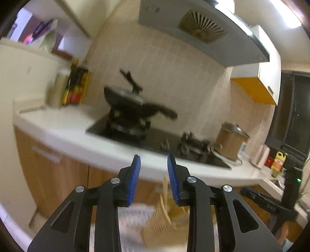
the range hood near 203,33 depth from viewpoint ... 55.6 centimeters
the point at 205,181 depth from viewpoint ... 39.2 centimeters
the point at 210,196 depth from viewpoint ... 6.4 centimeters
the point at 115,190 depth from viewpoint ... 7.0 centimeters
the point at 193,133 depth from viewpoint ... 100.5 centimeters
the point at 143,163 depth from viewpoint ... 33.3 centimeters
